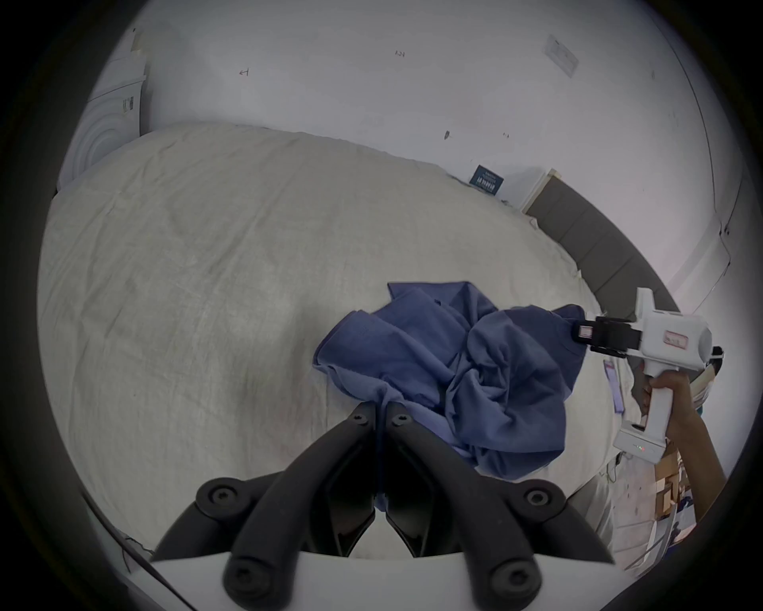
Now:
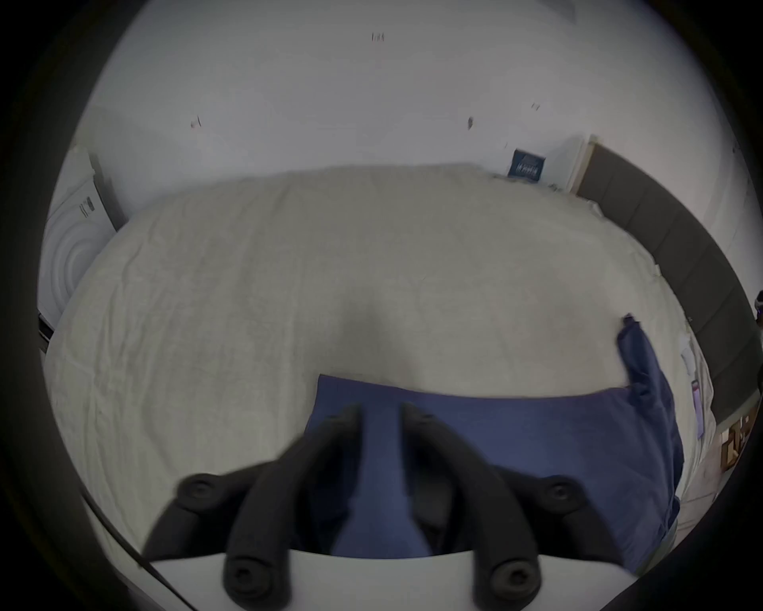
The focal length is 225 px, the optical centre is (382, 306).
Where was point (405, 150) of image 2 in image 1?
[390, 143]
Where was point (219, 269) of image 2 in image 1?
[246, 158]
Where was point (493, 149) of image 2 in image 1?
[459, 160]
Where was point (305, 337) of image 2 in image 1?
[292, 187]
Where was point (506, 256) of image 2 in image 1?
[426, 201]
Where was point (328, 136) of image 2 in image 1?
[337, 116]
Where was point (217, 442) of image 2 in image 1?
[222, 209]
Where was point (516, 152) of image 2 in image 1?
[479, 167]
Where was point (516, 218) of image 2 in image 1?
[450, 195]
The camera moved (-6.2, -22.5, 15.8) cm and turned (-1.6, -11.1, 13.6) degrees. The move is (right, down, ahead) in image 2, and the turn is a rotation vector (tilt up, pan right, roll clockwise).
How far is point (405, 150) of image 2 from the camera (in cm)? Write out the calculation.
Same point in image 1: (390, 143)
Lens distortion: too large to triangulate
Estimated depth ≈ 66.1 cm
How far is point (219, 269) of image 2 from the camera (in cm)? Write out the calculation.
Same point in image 1: (246, 158)
Lens distortion: too large to triangulate
Estimated depth ≈ 28.5 cm
